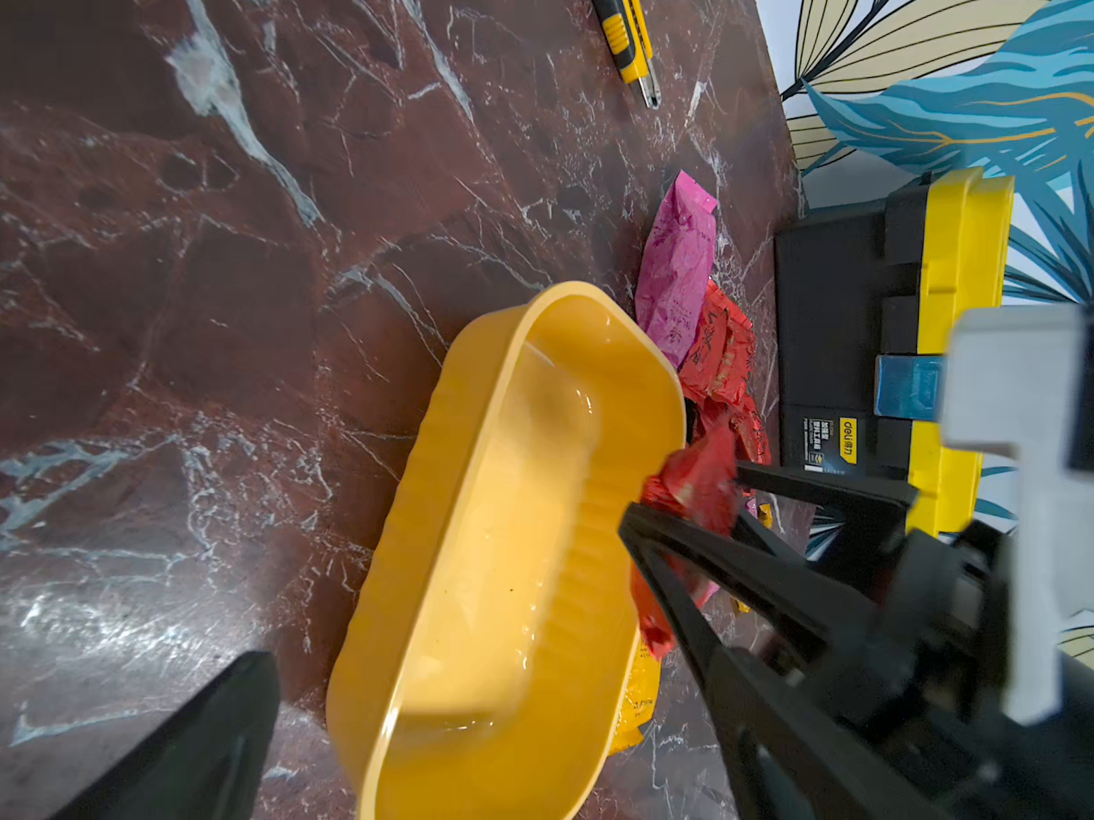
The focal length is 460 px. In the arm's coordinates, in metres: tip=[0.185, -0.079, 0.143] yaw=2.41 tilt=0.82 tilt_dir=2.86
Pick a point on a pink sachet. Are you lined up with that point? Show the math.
Pink sachet: at (682, 237)
Where the gripper would land if lowered straight down: (269, 504)
Offset right in the image ≈ 0.282 m
Offset up in the image ≈ 0.130 m
Image right, in the arm's axes = (cos(yaw), sin(yaw)) = (cos(2.41), sin(2.41)) = (-0.744, 0.668)
Image up, in the arm's axes = (-sin(yaw), cos(yaw)) = (-0.668, -0.744)
Move = offset right · image right + offset up · image up = 0.282 · (-0.744, 0.668) + 0.130 · (-0.668, -0.744) = (-0.297, 0.092) m
Target = tip + move = (0.185, -0.079) + (-0.297, 0.092) = (-0.112, 0.013) m
Length of the move = √((-0.297)² + 0.092²) = 0.311 m
Lined up (within 0.02 m)? 0.311 ≥ 0.02, so no
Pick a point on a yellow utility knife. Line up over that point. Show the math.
Yellow utility knife: at (632, 49)
Where the gripper would land if lowered straight down: (269, 504)
Offset right in the image ≈ 0.235 m
Offset up in the image ≈ 0.237 m
Image right, in the arm's axes = (cos(yaw), sin(yaw)) = (cos(2.41), sin(2.41)) = (-0.744, 0.668)
Image up, in the arm's axes = (-sin(yaw), cos(yaw)) = (-0.668, -0.744)
Move = offset right · image right + offset up · image up = 0.235 · (-0.744, 0.668) + 0.237 · (-0.668, -0.744) = (-0.333, -0.019) m
Target = tip + move = (0.185, -0.079) + (-0.333, -0.019) = (-0.148, -0.098) m
Length of the move = √((-0.333)² + (-0.019)²) = 0.334 m
Lined up before the move (within 0.02 m)? 0.334 ≥ 0.02, so no
